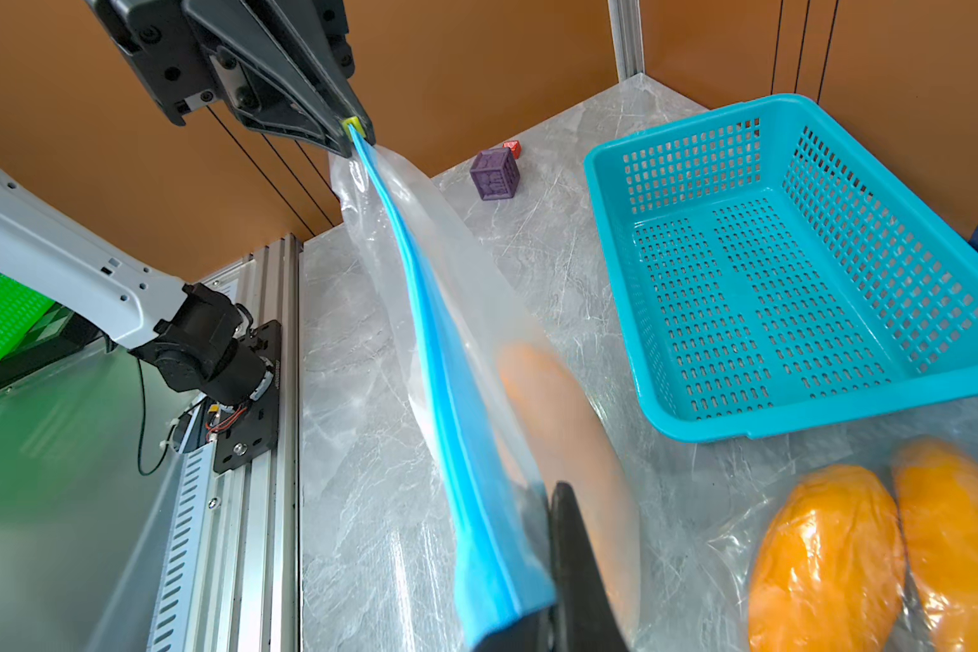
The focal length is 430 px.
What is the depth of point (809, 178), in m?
0.475
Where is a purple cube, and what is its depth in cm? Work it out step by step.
Position in the image: (494, 167)
Endpoints: (473, 181), (518, 168)
Size in the image = √((518 - 473)² + (181 - 168)²) = 47 px
True size ≈ 7.2 cm
Depth = focal length × true size / size in the image = 430 × 7.2 / 47 = 65.9 cm
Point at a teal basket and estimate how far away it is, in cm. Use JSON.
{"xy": [811, 307], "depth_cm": 42.9}
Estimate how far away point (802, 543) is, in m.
0.264
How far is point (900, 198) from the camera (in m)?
0.359
